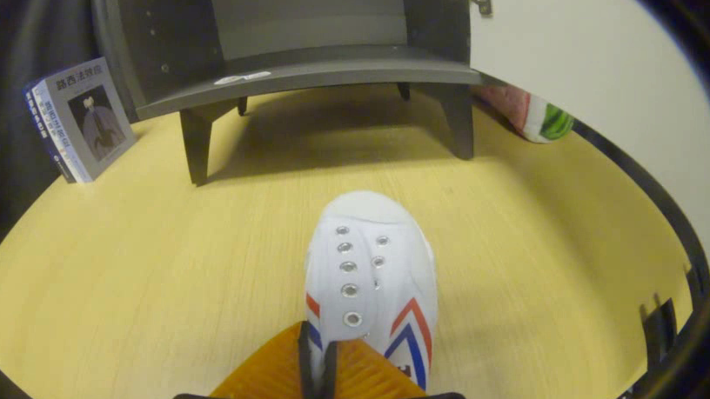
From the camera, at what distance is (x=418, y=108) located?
1.447 feet

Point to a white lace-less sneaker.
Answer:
[368,269]

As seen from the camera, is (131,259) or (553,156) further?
(553,156)

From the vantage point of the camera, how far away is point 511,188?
10.80 inches

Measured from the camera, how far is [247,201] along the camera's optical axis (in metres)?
0.27

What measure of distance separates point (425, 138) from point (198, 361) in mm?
361

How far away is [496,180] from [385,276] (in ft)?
0.69

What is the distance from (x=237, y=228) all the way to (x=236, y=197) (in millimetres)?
50

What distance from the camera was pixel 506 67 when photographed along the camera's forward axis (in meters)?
0.19

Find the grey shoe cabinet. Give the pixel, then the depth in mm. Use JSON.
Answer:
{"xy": [306, 71], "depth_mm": 235}

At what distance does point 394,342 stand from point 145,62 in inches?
13.37

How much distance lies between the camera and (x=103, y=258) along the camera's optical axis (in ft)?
0.67

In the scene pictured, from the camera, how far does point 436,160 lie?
31.6 centimetres

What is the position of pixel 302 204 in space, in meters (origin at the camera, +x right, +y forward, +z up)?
(-0.048, 0.260, -0.005)

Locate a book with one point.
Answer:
[80,120]

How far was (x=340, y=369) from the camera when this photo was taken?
9.5 cm

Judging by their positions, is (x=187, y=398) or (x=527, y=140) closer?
(x=187, y=398)

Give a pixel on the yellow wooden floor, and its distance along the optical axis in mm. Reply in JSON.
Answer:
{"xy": [149, 277], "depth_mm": 191}

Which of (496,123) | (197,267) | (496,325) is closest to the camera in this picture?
(496,325)

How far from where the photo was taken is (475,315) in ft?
0.55

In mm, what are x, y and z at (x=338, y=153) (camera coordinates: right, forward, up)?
(-18, 330, 62)
